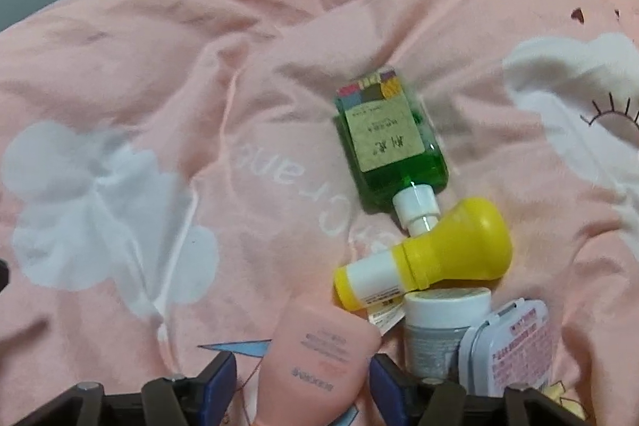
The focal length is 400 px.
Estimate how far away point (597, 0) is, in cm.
18.4
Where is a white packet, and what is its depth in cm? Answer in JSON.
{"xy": [516, 344], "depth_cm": 13.2}
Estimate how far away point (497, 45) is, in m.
0.194
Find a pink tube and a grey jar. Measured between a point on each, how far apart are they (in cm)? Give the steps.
Pink tube: pixel (316, 366), depth ≈ 13.8 cm
Grey jar: pixel (431, 333), depth ≈ 14.8 cm
Difference across the image ≈ 4.6 cm
Depth difference = 14.8 - 13.8 = 1.0 cm
Distance = √(difference across the image² + depth difference²) = √(4.6² + 1.0²) = 4.7 cm
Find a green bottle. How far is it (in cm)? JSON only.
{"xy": [389, 142], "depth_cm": 20.0}
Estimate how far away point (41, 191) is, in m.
0.180
